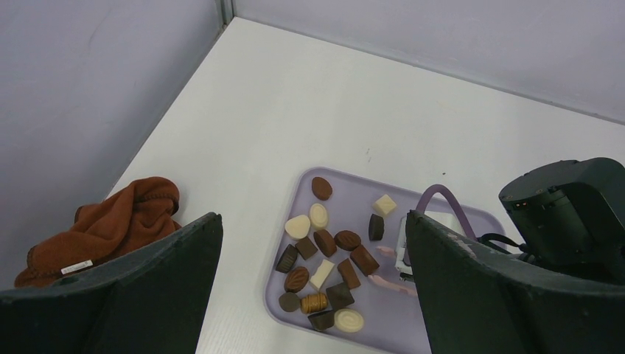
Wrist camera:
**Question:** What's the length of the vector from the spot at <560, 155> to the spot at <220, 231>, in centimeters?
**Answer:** 63.0 cm.

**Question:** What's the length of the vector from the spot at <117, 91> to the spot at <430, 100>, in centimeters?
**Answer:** 51.0 cm.

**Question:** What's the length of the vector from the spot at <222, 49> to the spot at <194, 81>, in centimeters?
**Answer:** 9.5 cm.

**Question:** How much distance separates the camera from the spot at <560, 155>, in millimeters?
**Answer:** 557 mm.

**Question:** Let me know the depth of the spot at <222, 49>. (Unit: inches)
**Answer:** 23.4 in.

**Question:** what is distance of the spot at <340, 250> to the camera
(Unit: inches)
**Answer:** 16.5 in.

